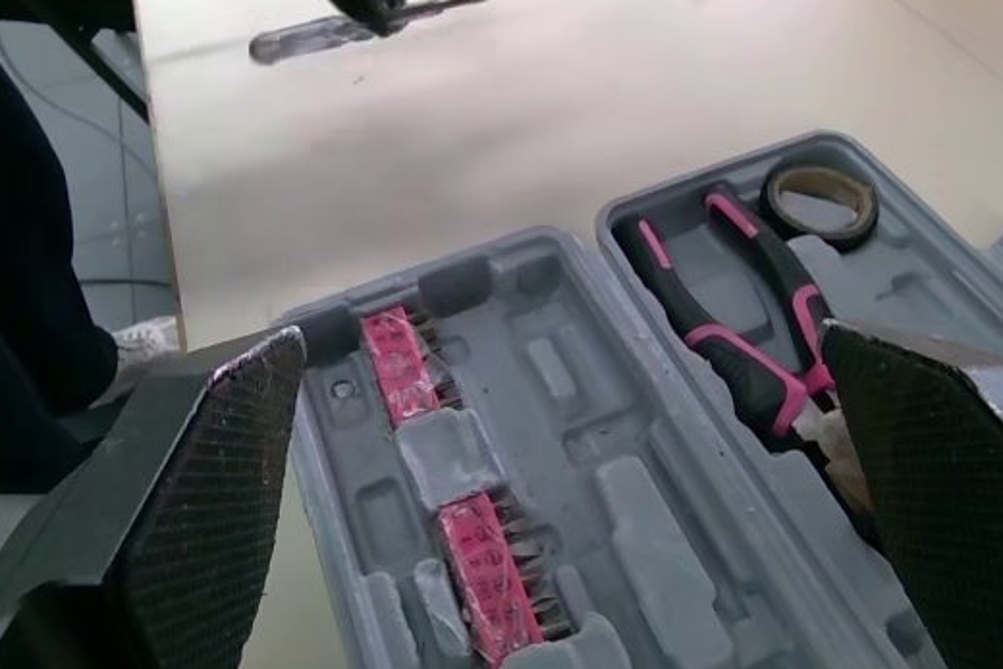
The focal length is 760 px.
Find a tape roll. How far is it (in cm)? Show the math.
Location: (811, 180)
Edge pixels: (761, 191), (877, 219)
Size in the image = √((877 - 761)² + (219 - 191)²) = 119 px
Real size ≈ 4.6 cm
Distance = focal length · real size / size in the image = 760 · 4.6 / 119 = 29.4 cm
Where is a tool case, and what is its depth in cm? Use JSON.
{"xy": [737, 623], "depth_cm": 20.8}
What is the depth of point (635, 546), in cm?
22.0
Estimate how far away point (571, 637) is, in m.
0.20
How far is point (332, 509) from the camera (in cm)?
23.1
